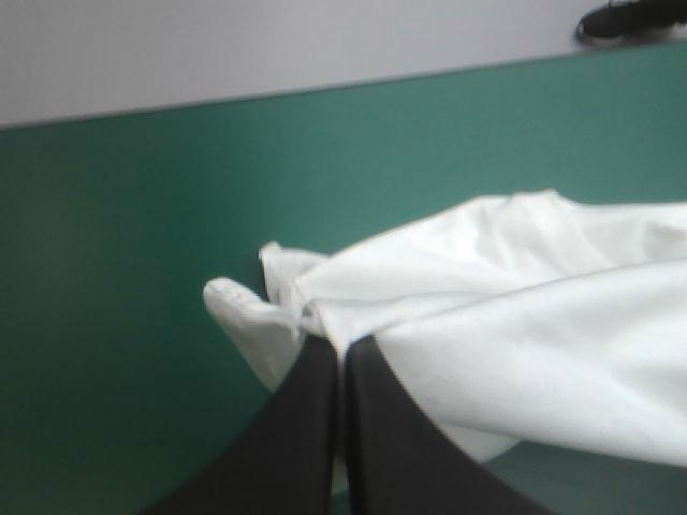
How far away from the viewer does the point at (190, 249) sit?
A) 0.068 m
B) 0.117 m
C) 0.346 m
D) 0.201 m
C
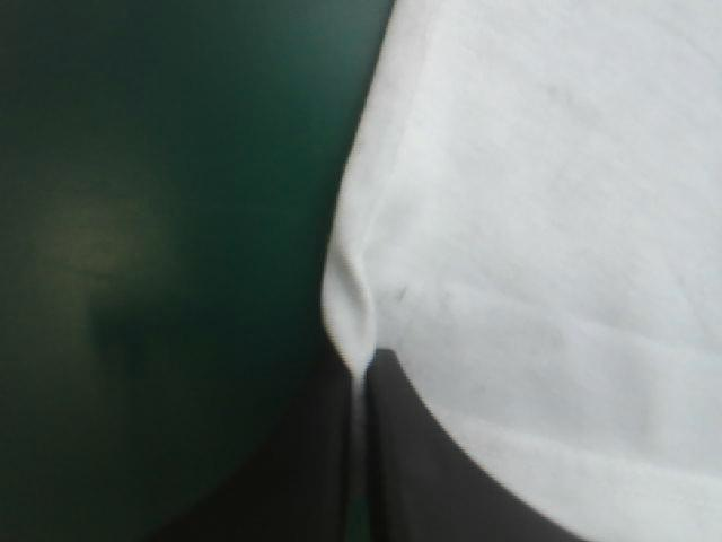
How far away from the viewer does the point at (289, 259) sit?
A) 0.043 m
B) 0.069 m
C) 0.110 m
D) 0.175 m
C
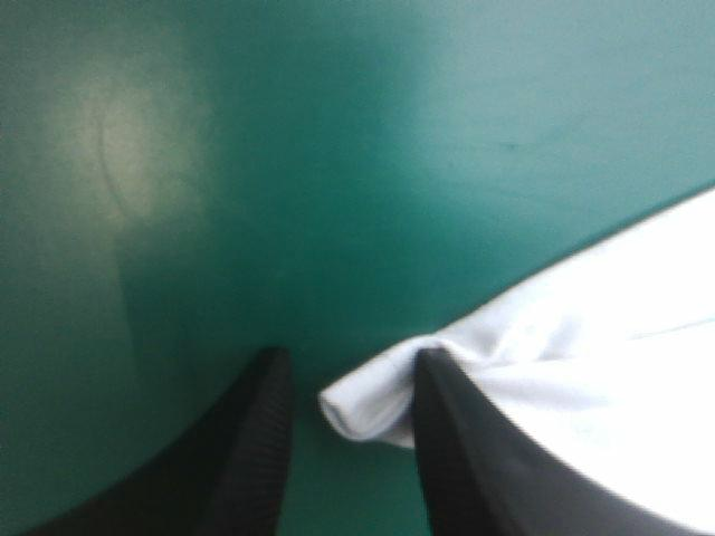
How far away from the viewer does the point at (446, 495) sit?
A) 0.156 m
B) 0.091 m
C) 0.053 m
B
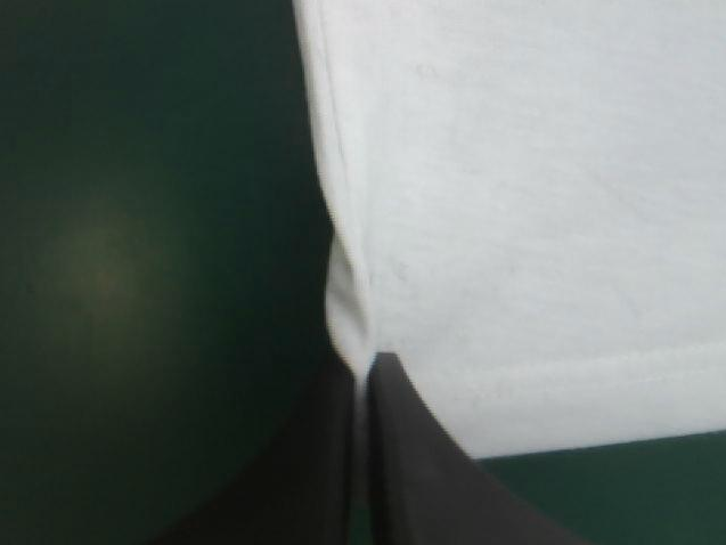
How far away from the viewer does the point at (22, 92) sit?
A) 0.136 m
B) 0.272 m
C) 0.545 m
A
